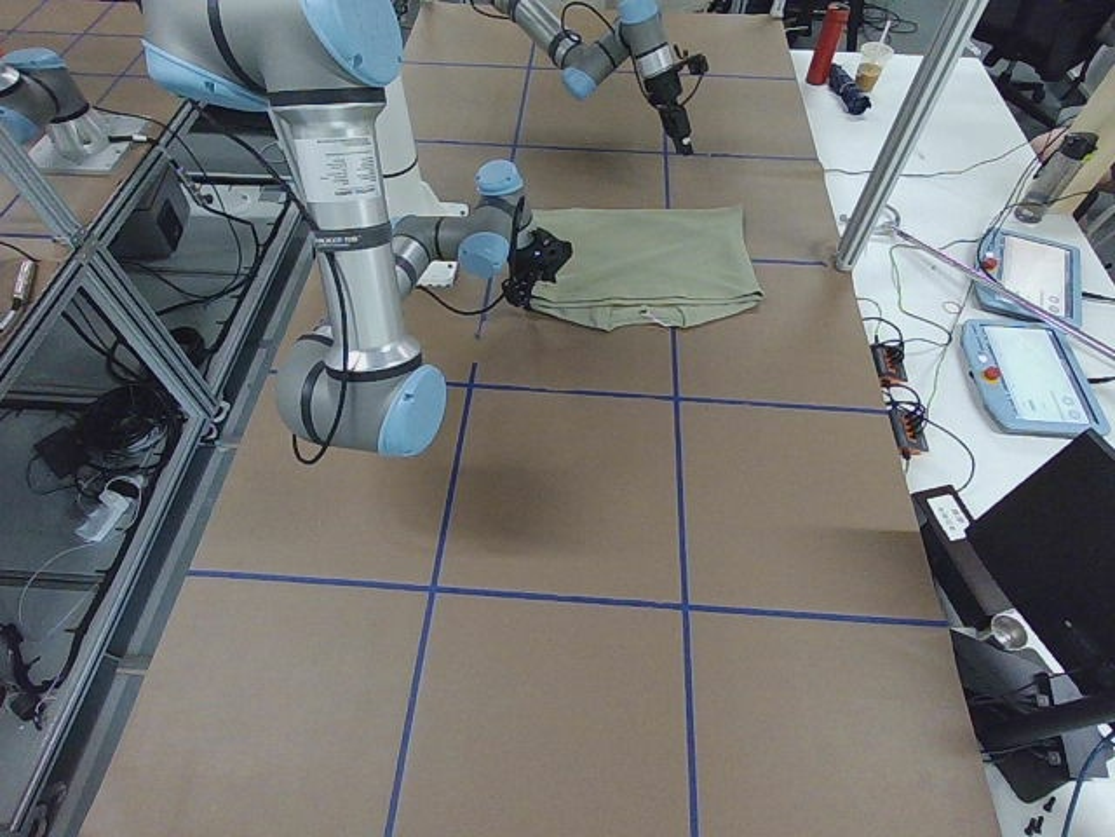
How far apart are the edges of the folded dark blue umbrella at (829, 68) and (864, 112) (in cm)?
21.2
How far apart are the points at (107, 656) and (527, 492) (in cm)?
139.8
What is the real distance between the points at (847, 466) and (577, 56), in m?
1.040
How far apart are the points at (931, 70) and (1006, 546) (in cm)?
78.1
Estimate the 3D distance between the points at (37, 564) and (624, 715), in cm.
177.4
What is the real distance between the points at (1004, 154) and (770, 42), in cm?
77.1
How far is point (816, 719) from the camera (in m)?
0.912
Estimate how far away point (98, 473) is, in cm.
193.6
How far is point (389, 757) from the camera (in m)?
0.887
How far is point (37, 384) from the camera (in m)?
2.157
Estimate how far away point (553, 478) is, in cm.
113.4
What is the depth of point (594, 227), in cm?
150.1
